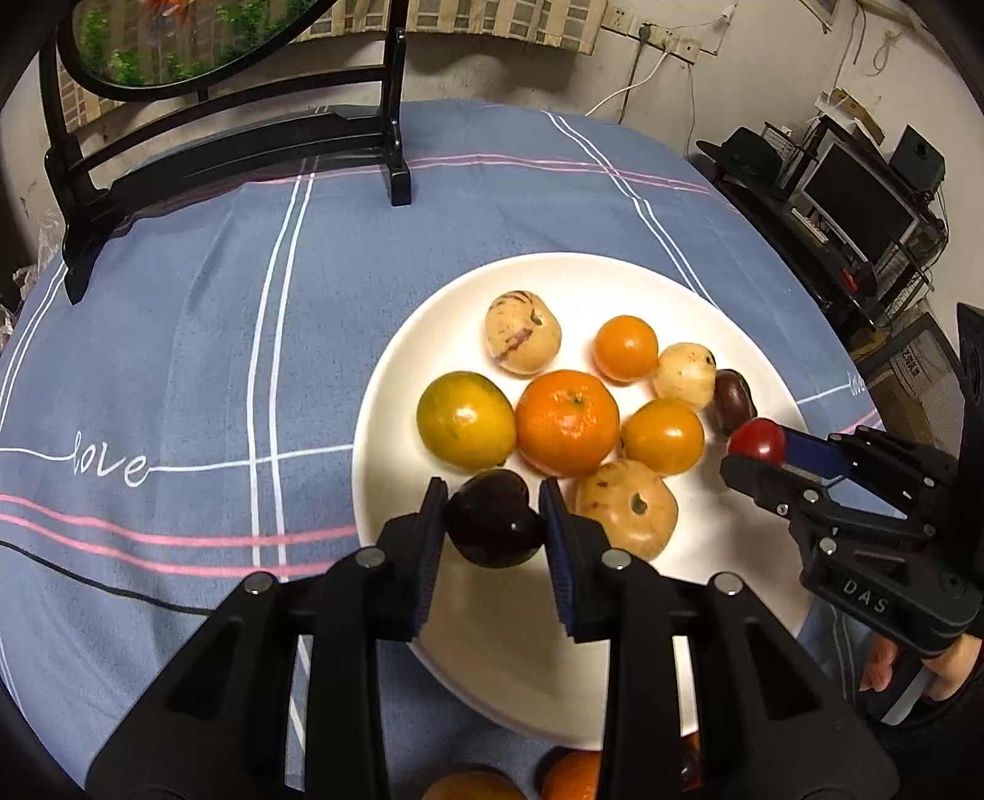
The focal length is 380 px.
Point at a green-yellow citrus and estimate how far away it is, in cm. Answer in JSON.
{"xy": [464, 420], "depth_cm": 13.9}
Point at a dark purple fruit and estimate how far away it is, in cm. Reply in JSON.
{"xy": [492, 520], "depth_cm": 10.3}
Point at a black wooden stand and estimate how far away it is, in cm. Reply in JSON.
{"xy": [245, 141], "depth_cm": 22.8}
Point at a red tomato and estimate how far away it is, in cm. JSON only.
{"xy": [757, 440], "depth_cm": 14.1}
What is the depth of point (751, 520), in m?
0.170
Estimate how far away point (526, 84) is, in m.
0.739
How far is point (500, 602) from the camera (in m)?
0.135
